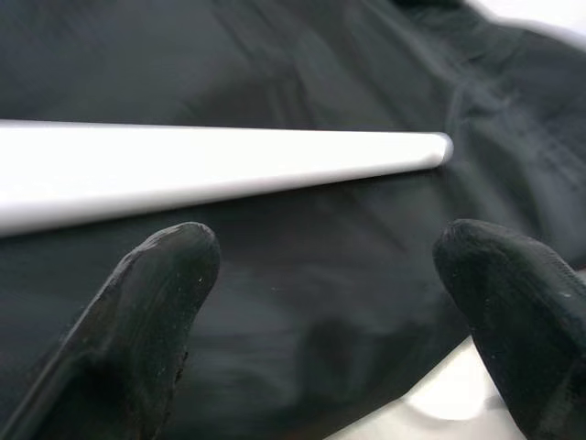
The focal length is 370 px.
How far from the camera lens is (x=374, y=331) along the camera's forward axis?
0.191 metres

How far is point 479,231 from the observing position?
8.5 centimetres

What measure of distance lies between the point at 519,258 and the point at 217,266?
0.238 ft

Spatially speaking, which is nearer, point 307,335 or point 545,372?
point 545,372

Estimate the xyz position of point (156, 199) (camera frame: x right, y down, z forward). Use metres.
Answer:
(-0.051, -0.007, 0.138)

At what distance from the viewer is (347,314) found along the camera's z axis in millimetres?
185

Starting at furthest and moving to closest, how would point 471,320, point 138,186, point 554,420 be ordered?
point 138,186
point 471,320
point 554,420

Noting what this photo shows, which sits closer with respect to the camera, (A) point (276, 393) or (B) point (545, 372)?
(B) point (545, 372)

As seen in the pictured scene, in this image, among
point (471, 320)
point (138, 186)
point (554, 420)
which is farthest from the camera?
point (138, 186)

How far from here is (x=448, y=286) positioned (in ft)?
0.318

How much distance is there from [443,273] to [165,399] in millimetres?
73

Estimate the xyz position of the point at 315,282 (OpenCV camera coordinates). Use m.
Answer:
(0.009, 0.031, 0.183)

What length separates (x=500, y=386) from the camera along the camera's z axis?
0.248ft

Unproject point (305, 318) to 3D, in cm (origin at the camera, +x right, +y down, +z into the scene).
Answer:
(0.4, 4.5, 17.2)

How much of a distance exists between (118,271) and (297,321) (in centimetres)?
11.0

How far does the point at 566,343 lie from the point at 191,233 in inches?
3.00

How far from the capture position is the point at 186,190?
14.4 centimetres

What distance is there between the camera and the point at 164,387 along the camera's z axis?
0.238ft

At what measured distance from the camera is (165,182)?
13.8 cm

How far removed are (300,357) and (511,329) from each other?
10.8 cm

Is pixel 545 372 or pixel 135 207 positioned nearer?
pixel 545 372

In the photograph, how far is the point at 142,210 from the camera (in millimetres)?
138
